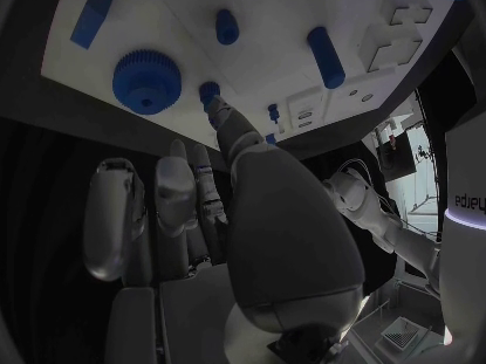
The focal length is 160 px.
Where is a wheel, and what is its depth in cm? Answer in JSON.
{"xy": [144, 82], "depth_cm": 10.2}
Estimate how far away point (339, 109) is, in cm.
24.7
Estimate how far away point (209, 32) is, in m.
0.085
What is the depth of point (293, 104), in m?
0.208
